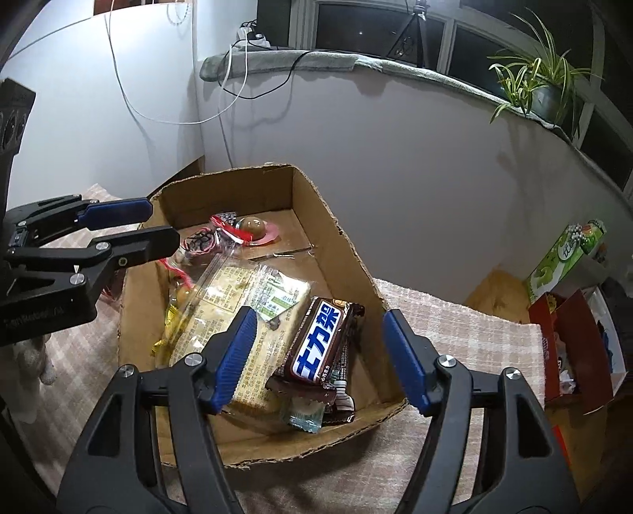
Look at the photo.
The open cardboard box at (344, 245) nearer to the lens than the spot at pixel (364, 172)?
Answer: yes
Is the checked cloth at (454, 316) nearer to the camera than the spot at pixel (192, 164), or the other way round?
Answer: The checked cloth at (454, 316) is nearer the lens.
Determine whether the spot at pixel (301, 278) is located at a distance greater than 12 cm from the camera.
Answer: yes
